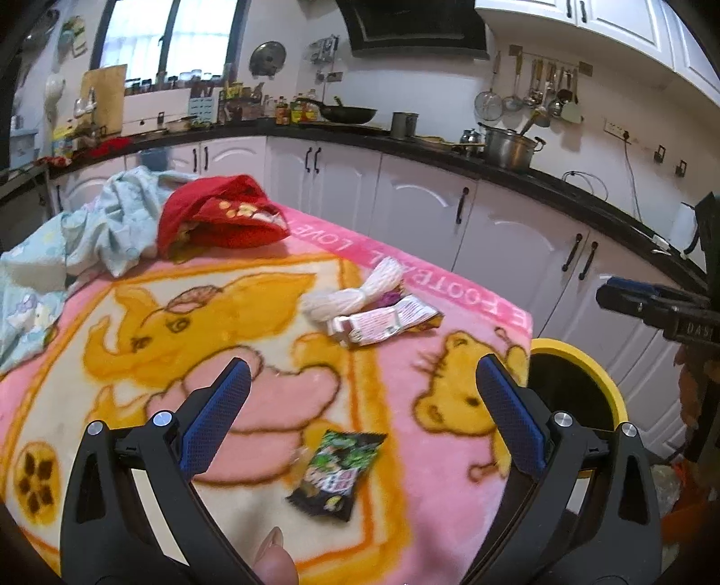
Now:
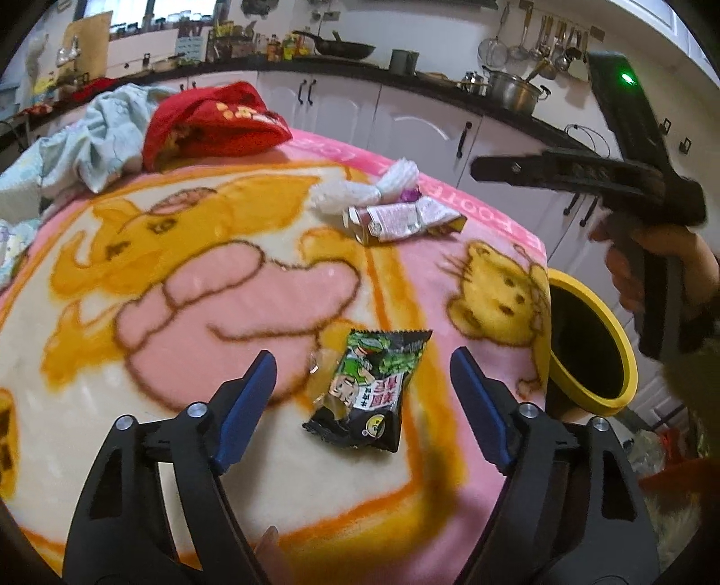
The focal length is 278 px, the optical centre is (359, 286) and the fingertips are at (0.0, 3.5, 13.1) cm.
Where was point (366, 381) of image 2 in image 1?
[333, 471]
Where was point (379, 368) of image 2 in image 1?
[344, 461]
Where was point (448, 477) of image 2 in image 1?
[394, 540]
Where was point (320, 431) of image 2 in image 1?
[297, 503]
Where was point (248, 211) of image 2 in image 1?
[250, 315]
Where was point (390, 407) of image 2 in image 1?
[345, 492]
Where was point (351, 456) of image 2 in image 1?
[319, 520]
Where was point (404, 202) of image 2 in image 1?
[385, 306]
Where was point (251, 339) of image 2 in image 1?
[251, 433]
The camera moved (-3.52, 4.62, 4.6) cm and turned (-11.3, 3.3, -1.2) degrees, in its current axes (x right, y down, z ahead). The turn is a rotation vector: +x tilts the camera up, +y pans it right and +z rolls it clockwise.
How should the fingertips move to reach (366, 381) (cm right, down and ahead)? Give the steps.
In image 1: (333, 471)
Lens distortion: too large to triangulate
Depth by eye ≈ 13.7 cm
Right of the camera ≈ 0.3 cm
Down from the camera ≈ 4.9 cm
Offset = (right, down, depth) − fingertips = (0.3, 4.9, 13.7) − (0.0, 3.5, 13.1) = (0.3, 1.4, 0.6) cm
Between the fingers? maybe
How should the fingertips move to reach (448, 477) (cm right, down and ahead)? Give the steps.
In image 1: (394, 540)
Lens distortion: too large to triangulate
Depth by eye ≈ 11.7 cm
Right of the camera ≈ 4.7 cm
Down from the camera ≈ 10.2 cm
Offset = (right, down, depth) − fingertips = (4.7, 10.2, 11.7) − (0.0, 3.5, 13.1) = (4.7, 6.7, -1.4) cm
Between the fingers? no
